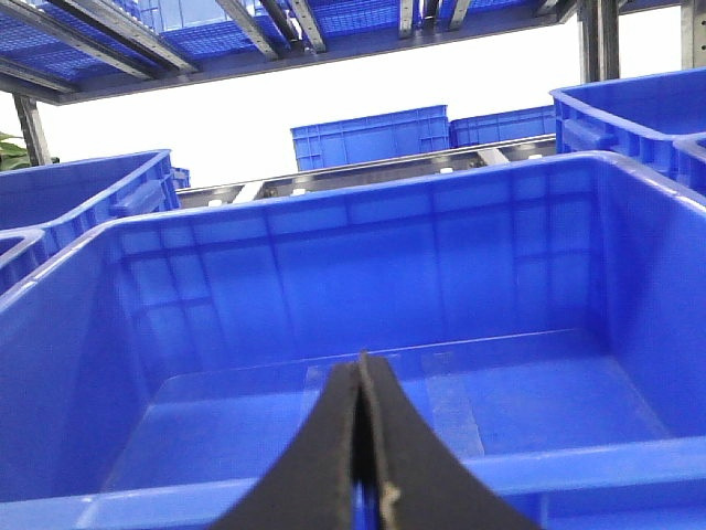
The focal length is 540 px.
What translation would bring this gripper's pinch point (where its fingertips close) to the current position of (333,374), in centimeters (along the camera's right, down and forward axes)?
(-0.5, -0.9, -1.4)

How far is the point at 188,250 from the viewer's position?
1.519 feet

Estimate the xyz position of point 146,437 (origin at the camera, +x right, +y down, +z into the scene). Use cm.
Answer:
(-17.0, 14.8, 44.0)

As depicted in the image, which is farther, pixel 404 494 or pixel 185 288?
pixel 185 288

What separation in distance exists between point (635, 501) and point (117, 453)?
1.254 ft

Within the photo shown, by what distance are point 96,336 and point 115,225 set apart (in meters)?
0.10

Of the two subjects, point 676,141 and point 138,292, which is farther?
point 138,292

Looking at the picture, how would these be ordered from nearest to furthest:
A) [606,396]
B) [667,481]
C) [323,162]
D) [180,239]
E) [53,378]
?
1. [667,481]
2. [53,378]
3. [606,396]
4. [180,239]
5. [323,162]

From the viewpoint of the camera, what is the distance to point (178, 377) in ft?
1.67

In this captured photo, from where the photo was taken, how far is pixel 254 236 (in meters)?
0.46

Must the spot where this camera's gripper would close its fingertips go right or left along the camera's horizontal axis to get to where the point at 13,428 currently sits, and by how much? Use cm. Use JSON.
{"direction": "left", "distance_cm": 20.1}

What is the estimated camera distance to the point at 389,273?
1.526 ft

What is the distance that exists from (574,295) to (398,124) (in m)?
1.01

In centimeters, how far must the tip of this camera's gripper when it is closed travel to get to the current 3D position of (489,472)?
6.7

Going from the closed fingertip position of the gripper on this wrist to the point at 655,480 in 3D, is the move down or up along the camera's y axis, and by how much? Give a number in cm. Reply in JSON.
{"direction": "down", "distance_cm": 3.1}

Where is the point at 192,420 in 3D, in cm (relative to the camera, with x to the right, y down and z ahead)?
(-13.7, 13.8, 45.2)

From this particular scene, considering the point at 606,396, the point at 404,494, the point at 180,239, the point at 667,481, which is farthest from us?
the point at 180,239

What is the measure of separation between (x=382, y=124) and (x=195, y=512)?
1.32 m

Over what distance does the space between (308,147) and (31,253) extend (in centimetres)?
103.2

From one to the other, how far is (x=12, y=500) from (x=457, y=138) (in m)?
1.55

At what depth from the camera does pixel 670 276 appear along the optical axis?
1.111 feet

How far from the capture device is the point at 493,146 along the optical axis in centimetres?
107.7

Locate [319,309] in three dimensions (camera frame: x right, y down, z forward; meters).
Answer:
(-0.033, 0.049, 0.481)

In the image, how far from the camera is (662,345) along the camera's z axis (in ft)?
1.18

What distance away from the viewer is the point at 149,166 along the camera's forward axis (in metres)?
0.68

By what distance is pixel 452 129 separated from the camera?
1677mm

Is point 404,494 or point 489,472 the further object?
point 489,472
